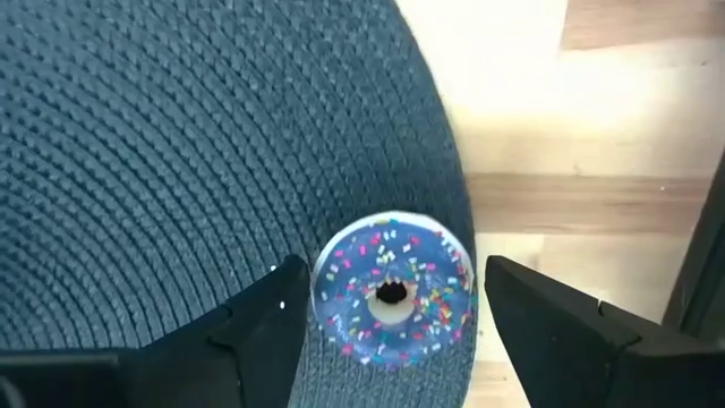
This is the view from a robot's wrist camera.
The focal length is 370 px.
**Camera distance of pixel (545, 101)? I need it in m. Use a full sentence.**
Pixel (545, 101) appears at a camera distance of 0.106 meters.

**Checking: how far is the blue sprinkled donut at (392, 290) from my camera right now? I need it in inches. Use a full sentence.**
In camera coordinates, the blue sprinkled donut at (392, 290) has a depth of 4.3 inches.

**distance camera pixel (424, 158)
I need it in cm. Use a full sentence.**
The camera is separated from pixel (424, 158) by 10.7 centimeters.

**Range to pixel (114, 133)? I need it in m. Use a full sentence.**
Looking through the camera, pixel (114, 133) is about 0.103 meters away.

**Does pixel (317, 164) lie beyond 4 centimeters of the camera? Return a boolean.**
true

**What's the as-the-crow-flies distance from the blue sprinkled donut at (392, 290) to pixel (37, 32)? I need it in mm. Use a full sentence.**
A string stretched from the blue sprinkled donut at (392, 290) to pixel (37, 32) would measure 117 millimeters.

